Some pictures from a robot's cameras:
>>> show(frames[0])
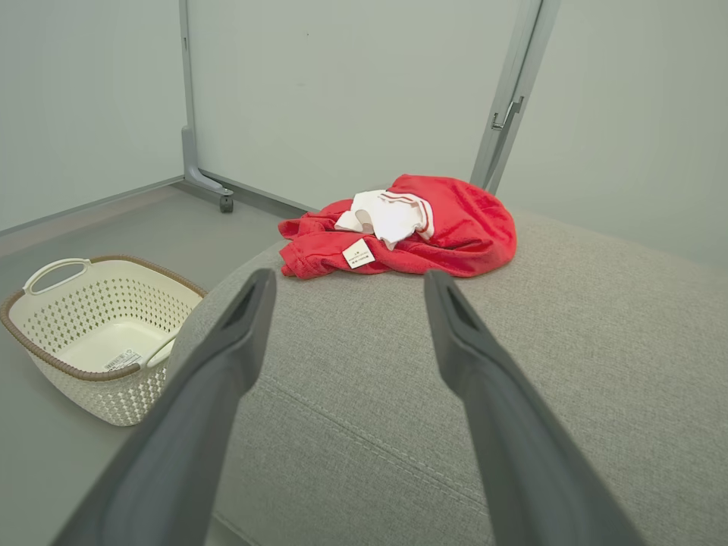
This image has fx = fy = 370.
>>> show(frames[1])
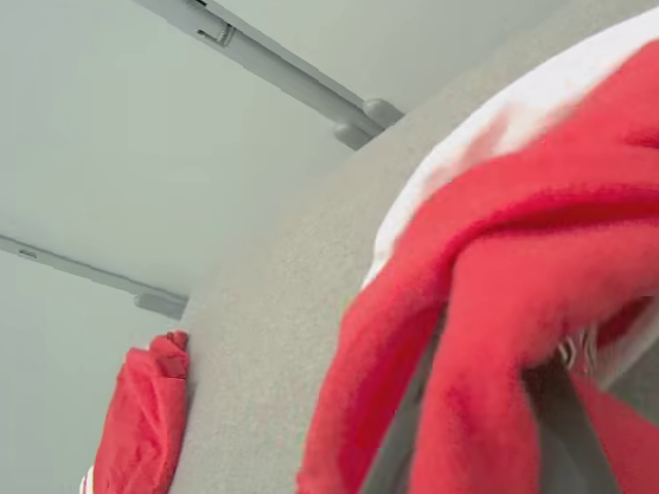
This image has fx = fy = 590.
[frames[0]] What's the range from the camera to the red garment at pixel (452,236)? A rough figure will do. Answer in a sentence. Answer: The red garment at pixel (452,236) sits 0.38 m from the camera.
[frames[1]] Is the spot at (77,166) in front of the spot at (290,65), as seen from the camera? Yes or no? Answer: No
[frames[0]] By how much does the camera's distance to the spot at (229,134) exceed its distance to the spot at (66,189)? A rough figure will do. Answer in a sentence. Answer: The spot at (229,134) sits deeper in the scene than the spot at (66,189), by 0.21 m.
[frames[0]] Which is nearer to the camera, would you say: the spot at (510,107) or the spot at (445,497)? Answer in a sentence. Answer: Between the spot at (510,107) and the spot at (445,497), the one that comes first in depth is the spot at (445,497).
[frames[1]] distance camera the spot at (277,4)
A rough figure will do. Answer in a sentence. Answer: The camera is separated from the spot at (277,4) by 0.70 m.
